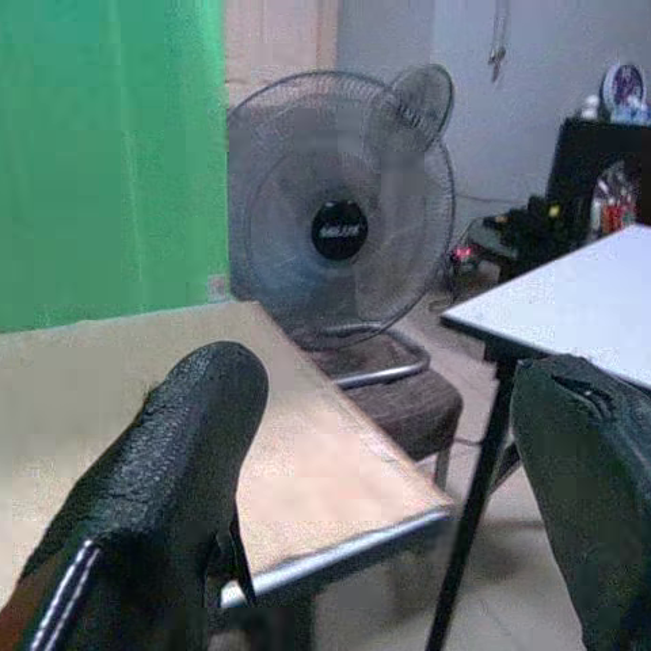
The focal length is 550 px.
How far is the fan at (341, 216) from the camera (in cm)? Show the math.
Actual span ≈ 43.4 cm
Opposite edges: (339, 72), (343, 344)
Apparent span = √((343 - 339)² + (344 - 72)²) = 272 px
Distance from the camera = focal length × actual span / apparent span = 550 × 43.4 / 272 = 87.8 cm
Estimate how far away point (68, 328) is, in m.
0.46
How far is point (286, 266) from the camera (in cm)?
80.0
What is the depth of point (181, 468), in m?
0.06
